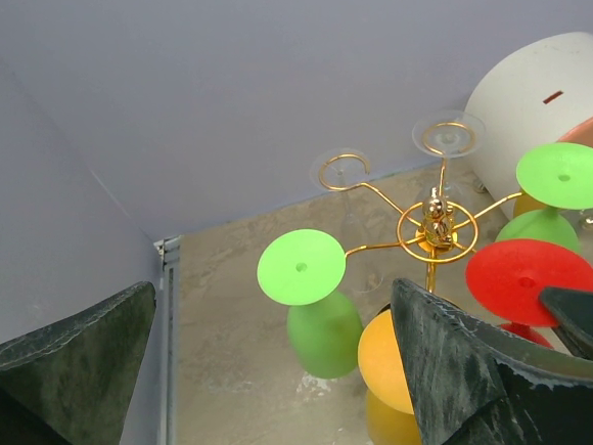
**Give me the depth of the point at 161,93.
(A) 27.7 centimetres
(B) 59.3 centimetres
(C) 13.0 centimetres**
B

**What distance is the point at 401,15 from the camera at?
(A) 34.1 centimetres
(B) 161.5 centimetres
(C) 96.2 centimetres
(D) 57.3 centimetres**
D

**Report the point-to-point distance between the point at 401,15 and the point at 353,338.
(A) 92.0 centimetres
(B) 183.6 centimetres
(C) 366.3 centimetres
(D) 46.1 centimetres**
D

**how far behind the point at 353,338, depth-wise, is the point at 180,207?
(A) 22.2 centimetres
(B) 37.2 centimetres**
B

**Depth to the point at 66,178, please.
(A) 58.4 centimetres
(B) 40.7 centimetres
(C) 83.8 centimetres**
A

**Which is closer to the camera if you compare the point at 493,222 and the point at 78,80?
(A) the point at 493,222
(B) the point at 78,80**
B

